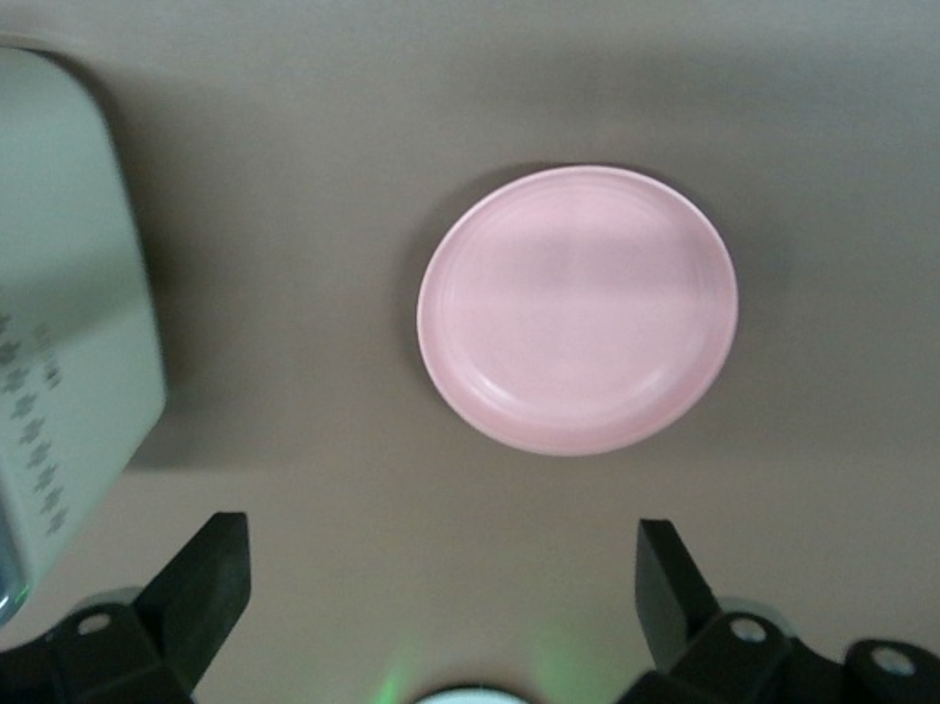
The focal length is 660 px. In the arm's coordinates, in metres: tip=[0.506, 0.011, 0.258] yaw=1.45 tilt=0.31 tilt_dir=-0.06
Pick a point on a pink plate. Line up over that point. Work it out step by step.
Pink plate: at (576, 308)
Spot straight below the gripper: (458, 244)
Gap right in the picture ≈ 0.075 m
Gap up in the picture ≈ -0.048 m
Picture right, in the arm's axes = (cos(yaw), sin(yaw)) = (cos(1.45), sin(1.45)) = (0.121, 0.993)
Picture up, in the arm's axes = (-sin(yaw), cos(yaw)) = (-0.993, 0.121)
Move = gap right × picture right + gap up × picture up = 0.075 × (0.121, 0.993) + (-0.048) × (-0.993, 0.121) = (0.057, 0.069) m
New position = tip + move = (0.506, 0.011) + (0.057, 0.069) = (0.563, 0.080) m
Distance to move = √(0.057² + 0.069²) = 0.089 m
Lined up before moving (within 0.02 m)? 0.089 ≥ 0.02, so no
